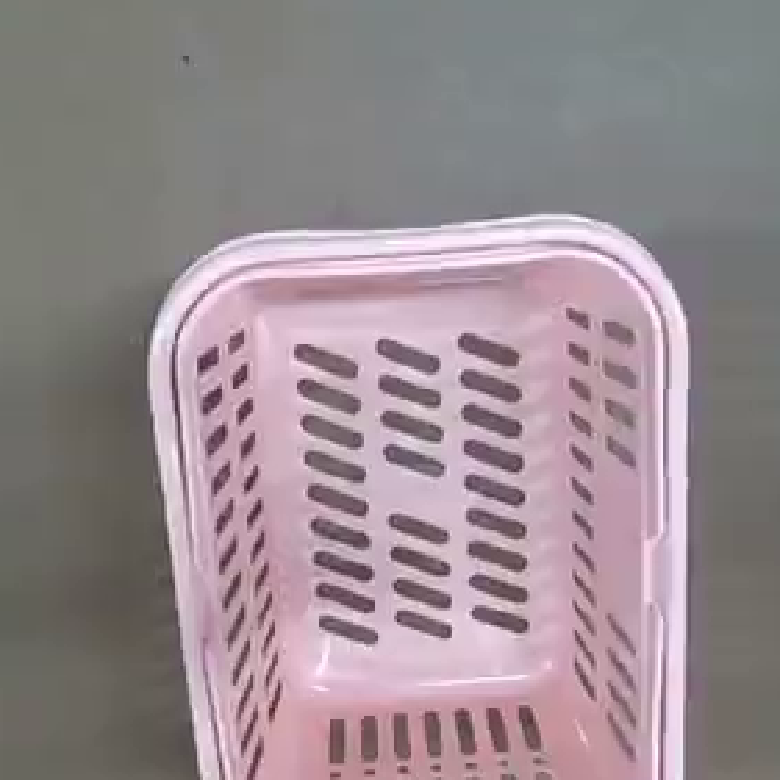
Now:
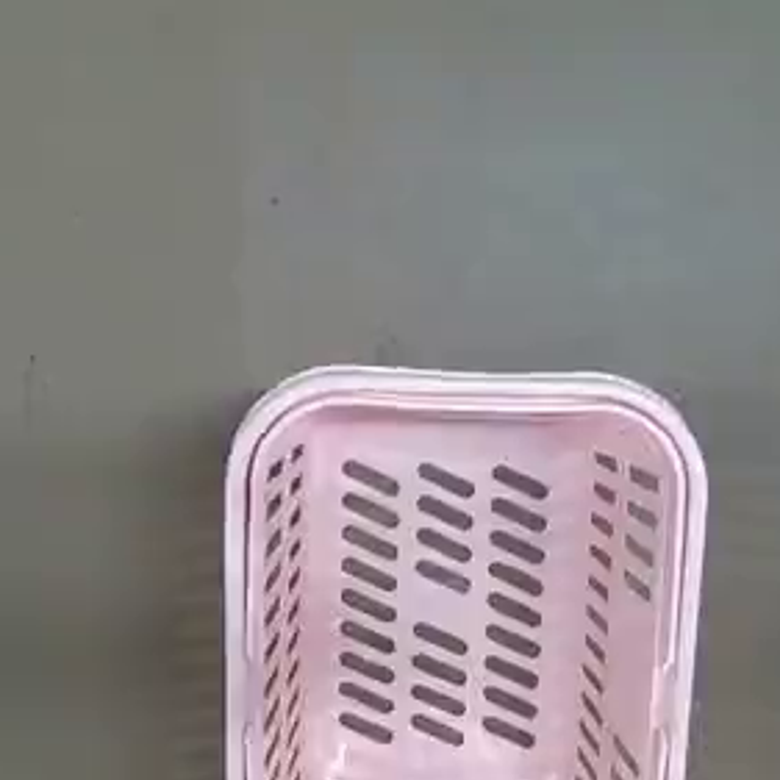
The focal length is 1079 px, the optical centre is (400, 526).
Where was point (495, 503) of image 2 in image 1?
[463, 376]
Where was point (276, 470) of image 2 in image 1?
[210, 359]
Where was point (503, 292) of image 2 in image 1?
[451, 140]
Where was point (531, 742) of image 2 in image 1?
[524, 628]
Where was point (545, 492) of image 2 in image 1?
[516, 358]
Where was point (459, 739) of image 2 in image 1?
[447, 632]
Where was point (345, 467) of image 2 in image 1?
[296, 352]
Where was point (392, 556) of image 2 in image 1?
[357, 444]
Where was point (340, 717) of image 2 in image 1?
[319, 621]
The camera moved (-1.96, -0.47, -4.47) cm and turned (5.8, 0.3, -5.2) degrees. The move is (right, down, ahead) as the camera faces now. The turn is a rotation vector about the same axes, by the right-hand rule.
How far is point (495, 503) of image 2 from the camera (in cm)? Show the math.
Match in image 1: (463, 376)
Lens distortion: small
Corrected for the turn = (463, 376) rotated by (-5.8, -0.3, 5.2) degrees = (465, 492)
Shift in x = 465 - 495 = -30 px
Pixels from centre = 465 - 400 = 65 px
Depth = (focal length * move right - pixels from centre * move ahead) / shift = (1079 * (-1.96) - 65 * (-4.47)) / (-30) = (-2114.84 - (-290.55)) / (-30) = -1824.29 / (-30) = 60.8 cm
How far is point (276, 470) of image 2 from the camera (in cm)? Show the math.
Match in image 1: (210, 359)
Lens distortion: small
Corrected for the turn = (210, 359) rotated by (-5.8, -0.3, 5.2) degrees = (217, 453)
Shift in x = 217 - 276 = -59 px
Pixels from centre = 217 - 400 = -183 px
Depth = (focal length * move right - pixels from centre * move ahead) / shift = (1079 * (-1.96) - (-183) * (-4.47)) / (-59) = (-2114.84 - 818.01) / (-59) = -2932.85 / (-59) = 49.7 cm
